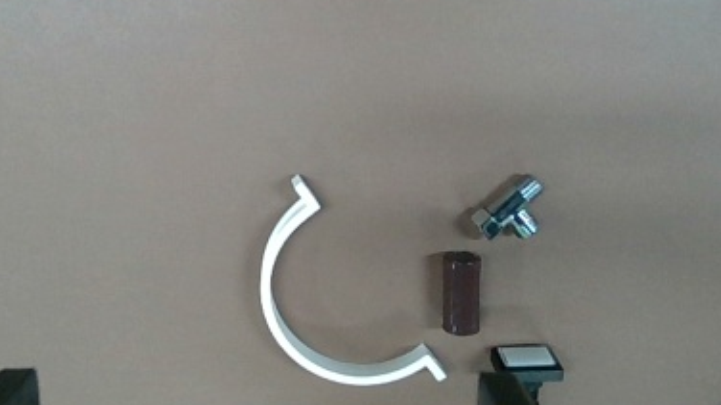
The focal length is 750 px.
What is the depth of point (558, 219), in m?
0.60
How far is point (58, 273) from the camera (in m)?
0.59
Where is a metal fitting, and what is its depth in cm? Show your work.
Pixel: (505, 212)
Edge pixels: (501, 195), (531, 235)
Apparent size = sqrt((531 - 501)^2 + (235 - 195)^2) = 50 px
True size ≈ 4.1 cm
Distance from the camera = focal length * true size / apparent size = 750 * 4.1 / 50 = 61.5 cm
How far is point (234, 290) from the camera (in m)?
0.60
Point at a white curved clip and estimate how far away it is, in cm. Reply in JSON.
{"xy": [420, 359], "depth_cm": 59.4}
